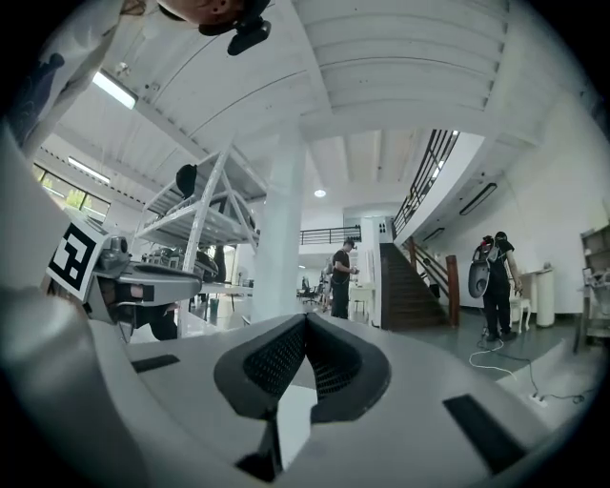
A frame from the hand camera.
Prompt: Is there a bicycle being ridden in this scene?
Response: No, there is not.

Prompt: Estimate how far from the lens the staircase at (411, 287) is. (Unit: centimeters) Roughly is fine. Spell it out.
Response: Two hundred eighty-six centimetres

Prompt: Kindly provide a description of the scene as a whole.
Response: A fisheye camera looks over a grey gripper with black fingers into a large white interior with a pale column, a metal shelving rack and a staircase with railings. Two people in dark clothing stand in the background, one near the stairs and the other farther to the right, where cables lie on the floor. A black-and-white square marker is visible on the left.

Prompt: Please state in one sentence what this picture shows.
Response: The picture is a wide-angle view past a gripper's dark, textured fingers into a bright, white-walled indoor space with people standing in the background.

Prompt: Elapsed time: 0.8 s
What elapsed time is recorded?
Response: 0.8 s

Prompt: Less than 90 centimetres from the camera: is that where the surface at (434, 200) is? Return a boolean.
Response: False

